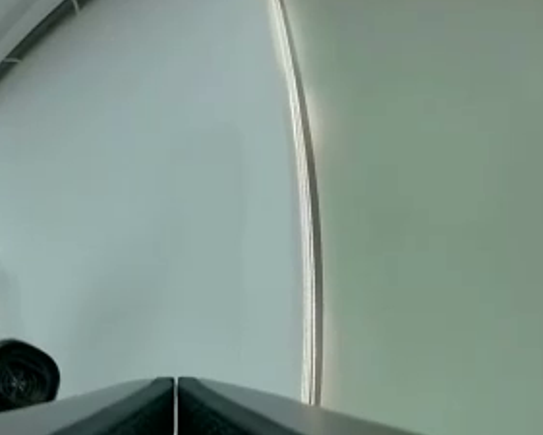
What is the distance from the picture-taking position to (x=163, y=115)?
2.372 ft

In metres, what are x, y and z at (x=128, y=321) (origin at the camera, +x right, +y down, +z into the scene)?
(-0.310, 0.240, 0.576)

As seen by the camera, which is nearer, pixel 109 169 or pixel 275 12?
pixel 109 169

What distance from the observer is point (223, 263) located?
1.828 feet

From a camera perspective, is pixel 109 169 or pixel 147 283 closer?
pixel 147 283

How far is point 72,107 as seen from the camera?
898 mm

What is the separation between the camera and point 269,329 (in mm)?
498

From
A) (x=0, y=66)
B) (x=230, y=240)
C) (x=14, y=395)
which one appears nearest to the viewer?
(x=14, y=395)

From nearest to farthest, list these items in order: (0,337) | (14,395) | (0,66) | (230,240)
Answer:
1. (14,395)
2. (230,240)
3. (0,337)
4. (0,66)

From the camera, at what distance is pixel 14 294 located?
72.9cm

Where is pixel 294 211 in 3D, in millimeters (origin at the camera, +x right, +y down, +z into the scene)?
(47, -12, 606)

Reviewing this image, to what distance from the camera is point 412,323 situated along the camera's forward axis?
0.591 m

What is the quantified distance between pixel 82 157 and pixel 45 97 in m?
0.602

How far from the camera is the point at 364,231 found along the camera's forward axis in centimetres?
67.1

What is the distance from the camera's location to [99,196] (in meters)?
0.714

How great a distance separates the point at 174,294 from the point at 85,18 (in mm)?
1491

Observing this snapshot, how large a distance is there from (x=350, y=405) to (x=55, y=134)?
4.170 ft

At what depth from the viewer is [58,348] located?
610 mm

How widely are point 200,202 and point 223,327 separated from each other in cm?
26.5

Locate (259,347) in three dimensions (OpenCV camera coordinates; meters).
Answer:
(-0.012, 0.225, 0.493)

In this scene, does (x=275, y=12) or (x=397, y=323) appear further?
(x=275, y=12)

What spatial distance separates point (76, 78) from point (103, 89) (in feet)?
0.881

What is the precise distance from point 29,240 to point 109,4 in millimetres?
1168
